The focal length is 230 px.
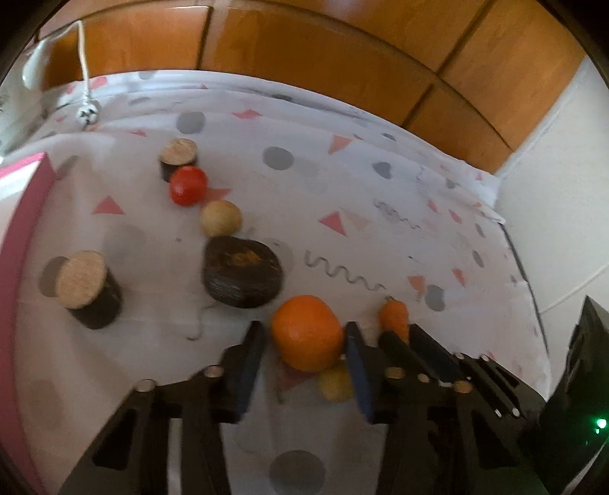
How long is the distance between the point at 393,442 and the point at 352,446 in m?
0.08

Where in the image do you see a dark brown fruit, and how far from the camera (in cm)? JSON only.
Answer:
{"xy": [242, 270], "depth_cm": 11.7}

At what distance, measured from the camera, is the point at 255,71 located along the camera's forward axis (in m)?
0.27

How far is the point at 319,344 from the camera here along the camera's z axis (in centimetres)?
10.5

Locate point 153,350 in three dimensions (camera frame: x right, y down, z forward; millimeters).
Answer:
(-78, 45, 98)

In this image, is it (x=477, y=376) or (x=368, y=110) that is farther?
(x=368, y=110)

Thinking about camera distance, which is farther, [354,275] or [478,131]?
[478,131]

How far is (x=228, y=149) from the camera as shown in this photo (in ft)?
0.64

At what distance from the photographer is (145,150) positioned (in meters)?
0.16

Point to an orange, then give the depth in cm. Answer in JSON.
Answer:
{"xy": [306, 332], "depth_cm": 10.6}

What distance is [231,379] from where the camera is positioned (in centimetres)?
7.6

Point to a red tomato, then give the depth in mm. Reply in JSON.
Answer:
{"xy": [188, 186], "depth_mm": 140}

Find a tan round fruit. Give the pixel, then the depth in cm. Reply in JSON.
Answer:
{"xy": [221, 218], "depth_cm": 13.7}

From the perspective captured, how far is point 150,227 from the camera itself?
0.432 ft

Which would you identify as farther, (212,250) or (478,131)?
(478,131)

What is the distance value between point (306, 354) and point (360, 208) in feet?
0.53

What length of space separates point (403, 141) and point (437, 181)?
0.12m

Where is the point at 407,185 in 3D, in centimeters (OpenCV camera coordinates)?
(14.2, -10.8, 28.1)

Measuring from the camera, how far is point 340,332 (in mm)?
113

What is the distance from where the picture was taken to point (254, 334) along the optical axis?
0.347 ft

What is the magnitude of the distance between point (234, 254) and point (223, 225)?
0.093 ft
